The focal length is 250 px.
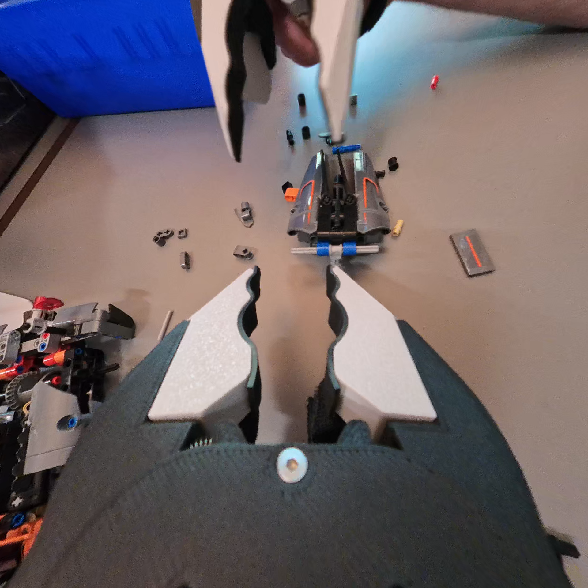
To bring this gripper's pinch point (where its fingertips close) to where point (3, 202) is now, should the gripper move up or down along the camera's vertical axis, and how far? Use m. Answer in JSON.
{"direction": "up", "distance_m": 0.093}

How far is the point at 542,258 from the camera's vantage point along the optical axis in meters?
0.16

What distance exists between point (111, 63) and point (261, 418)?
14.26 inches

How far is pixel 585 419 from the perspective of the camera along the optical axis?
0.13m

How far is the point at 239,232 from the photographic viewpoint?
211 millimetres

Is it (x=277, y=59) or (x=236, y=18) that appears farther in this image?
(x=277, y=59)

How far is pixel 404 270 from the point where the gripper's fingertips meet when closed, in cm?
8.0

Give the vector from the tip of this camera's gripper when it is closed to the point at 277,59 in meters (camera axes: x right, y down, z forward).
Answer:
(-0.019, -0.255, 0.133)

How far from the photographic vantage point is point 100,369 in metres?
0.17

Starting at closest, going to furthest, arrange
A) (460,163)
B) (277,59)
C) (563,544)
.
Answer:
(563,544)
(460,163)
(277,59)

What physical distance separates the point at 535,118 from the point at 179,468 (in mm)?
307

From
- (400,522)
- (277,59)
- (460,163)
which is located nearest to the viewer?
(400,522)

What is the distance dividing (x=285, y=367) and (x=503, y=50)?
33.7 cm

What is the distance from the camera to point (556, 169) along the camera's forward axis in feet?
0.57

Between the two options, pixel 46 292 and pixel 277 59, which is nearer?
pixel 46 292

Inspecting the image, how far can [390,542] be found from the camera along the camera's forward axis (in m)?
0.04

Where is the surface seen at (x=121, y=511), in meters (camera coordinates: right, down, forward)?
(-0.030, 0.038, 0.043)

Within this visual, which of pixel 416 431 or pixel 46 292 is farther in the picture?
pixel 46 292

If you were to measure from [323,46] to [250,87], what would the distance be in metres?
0.07

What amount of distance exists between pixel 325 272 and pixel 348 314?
9.2cm

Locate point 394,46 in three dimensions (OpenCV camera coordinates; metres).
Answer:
(0.103, -0.254, 0.254)

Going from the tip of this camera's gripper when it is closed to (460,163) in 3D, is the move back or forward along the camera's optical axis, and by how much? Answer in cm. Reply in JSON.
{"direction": "forward", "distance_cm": 4.1}

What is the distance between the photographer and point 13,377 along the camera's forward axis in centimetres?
17.9

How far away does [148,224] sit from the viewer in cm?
23.6

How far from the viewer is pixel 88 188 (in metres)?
0.27

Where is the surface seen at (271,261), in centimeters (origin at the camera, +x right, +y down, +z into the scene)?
(-1.8, -2.6, 19.5)

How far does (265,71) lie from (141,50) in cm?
14.5
